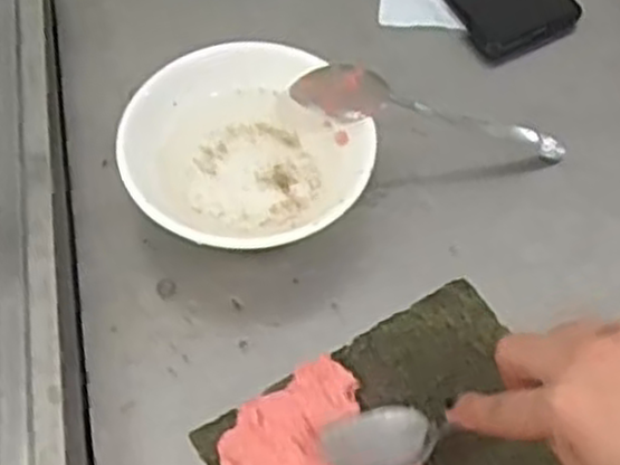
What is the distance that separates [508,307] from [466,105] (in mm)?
151

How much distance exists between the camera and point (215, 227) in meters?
0.512

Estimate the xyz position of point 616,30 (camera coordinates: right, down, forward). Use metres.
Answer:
(0.209, -0.138, 0.614)

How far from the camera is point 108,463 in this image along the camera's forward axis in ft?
1.481

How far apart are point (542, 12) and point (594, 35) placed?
0.127 feet

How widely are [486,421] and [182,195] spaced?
0.761ft

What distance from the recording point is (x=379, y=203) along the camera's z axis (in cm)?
53.2

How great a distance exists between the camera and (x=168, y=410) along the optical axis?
468mm

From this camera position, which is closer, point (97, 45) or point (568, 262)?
point (568, 262)

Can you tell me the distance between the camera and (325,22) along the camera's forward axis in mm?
622

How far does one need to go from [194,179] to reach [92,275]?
0.273 ft

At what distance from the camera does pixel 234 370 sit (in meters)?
0.481

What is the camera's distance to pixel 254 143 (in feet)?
1.803

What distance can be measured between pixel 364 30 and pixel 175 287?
23.3cm

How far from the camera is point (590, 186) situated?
553 millimetres

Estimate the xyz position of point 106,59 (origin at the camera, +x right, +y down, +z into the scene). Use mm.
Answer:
(-140, -119, 607)

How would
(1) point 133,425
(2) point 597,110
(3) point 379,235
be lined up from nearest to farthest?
(1) point 133,425
(3) point 379,235
(2) point 597,110

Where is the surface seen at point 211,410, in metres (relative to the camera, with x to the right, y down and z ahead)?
(-0.052, 0.095, 0.468)

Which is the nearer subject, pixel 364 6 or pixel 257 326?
pixel 257 326

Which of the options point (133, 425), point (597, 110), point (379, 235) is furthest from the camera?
point (597, 110)

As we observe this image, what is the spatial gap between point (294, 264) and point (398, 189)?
0.081 meters

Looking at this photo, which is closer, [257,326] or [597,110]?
[257,326]

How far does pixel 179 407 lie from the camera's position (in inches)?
18.47
